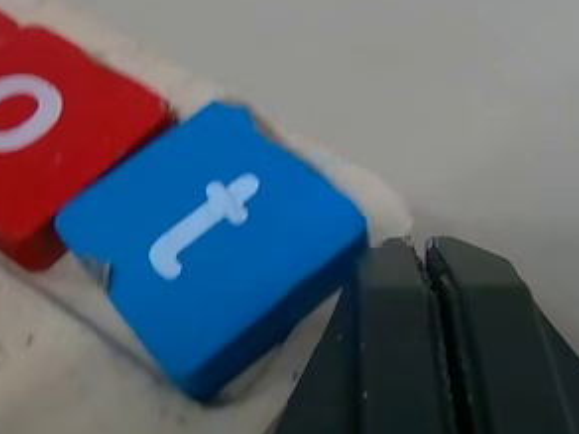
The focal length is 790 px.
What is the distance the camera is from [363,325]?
0.248ft

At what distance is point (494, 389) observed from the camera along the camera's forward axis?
2.58 inches

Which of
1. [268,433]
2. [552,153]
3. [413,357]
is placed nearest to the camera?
[413,357]

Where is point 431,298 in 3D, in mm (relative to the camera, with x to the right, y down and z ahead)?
(15, 9, 83)

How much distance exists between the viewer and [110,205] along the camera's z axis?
10.3 cm

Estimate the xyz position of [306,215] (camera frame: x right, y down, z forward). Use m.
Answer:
(0.002, 0.000, 0.101)

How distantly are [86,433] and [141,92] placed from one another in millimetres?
48

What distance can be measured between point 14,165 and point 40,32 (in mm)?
26

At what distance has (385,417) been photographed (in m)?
0.063

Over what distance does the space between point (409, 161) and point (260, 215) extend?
0.031m

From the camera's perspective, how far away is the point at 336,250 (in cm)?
9.8

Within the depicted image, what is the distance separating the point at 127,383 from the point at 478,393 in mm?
47

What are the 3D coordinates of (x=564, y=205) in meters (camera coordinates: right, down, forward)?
(0.041, -0.002, 0.116)

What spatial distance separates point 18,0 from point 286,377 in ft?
0.269

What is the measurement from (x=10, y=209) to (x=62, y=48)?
0.097 ft

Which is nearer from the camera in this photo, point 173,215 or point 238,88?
point 173,215

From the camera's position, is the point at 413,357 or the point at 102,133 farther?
the point at 102,133

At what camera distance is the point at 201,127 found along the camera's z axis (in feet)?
0.358

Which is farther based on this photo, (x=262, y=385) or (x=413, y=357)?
(x=262, y=385)

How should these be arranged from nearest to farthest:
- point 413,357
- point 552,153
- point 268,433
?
point 413,357 < point 268,433 < point 552,153

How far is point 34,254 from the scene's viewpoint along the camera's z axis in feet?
0.339

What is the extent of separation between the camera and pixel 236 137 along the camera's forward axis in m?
0.108

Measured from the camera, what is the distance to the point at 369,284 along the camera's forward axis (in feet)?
0.279
